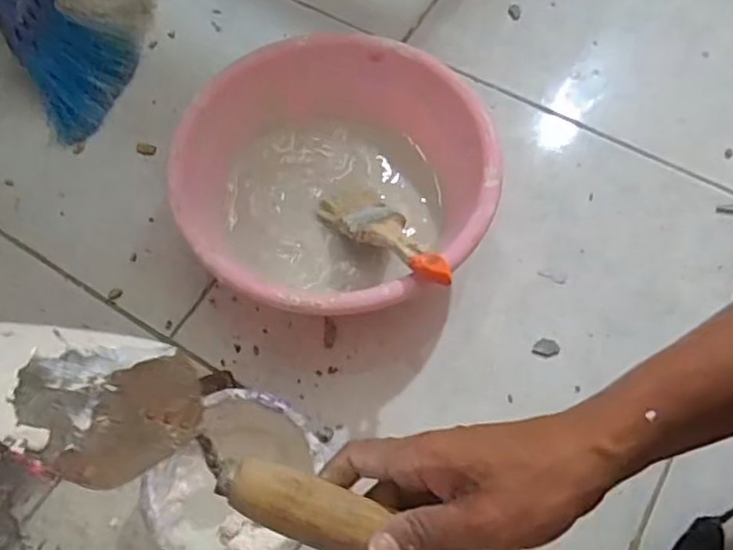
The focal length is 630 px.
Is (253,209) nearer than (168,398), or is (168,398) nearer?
(168,398)

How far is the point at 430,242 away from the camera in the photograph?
0.596 metres

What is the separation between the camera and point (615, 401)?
0.317 meters

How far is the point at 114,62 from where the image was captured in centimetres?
66.4

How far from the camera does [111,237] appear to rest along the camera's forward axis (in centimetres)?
59.1

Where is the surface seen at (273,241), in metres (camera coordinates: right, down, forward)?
(-0.084, -0.030, 0.561)

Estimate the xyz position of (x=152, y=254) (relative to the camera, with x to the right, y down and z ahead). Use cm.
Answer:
(-20.3, -1.9, 58.6)

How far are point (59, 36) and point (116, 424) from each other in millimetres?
529

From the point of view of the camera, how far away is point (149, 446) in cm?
28.8

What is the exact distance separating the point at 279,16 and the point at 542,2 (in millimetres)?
298

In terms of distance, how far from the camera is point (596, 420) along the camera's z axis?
31.3 cm

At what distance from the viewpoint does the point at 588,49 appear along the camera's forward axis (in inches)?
27.27

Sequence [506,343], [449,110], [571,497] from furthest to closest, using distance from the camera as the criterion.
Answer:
[449,110], [506,343], [571,497]

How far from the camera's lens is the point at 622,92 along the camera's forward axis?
2.212 ft

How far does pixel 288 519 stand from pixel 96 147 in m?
0.469

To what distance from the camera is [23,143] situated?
2.043 feet

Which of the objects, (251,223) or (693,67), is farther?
(693,67)

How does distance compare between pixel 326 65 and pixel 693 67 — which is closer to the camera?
pixel 326 65

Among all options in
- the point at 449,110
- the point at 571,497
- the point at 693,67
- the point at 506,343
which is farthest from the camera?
the point at 693,67

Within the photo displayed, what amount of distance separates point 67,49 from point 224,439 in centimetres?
45.6

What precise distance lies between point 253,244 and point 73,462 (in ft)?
0.981

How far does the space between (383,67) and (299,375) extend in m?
0.296

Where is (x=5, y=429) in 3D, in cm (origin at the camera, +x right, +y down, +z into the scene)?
(-16.4, 7.0, 27.5)
